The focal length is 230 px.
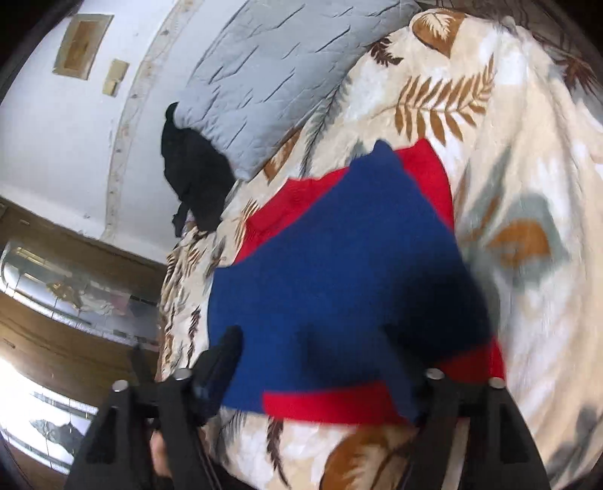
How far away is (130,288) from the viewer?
1.139m

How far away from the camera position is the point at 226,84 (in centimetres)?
36.6

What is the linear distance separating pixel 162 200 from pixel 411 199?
1.254 m

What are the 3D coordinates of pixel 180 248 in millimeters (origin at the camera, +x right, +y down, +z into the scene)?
(-500, -65, 836)

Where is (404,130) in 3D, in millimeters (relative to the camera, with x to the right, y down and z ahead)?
(108, -145, 204)

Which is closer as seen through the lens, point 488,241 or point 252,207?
point 488,241

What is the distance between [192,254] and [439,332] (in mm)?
771

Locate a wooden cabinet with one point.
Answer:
(56, 301)

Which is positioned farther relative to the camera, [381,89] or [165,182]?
[165,182]

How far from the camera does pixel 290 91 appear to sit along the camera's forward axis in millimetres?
332

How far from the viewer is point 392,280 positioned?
0.152 meters

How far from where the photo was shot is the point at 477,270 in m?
0.114

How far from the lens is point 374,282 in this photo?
0.535 ft

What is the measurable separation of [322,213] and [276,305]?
110 mm

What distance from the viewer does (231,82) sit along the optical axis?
0.361 meters

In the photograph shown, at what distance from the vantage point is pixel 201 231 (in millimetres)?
685

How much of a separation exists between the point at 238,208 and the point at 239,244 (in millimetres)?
115

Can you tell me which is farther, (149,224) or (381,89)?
(149,224)
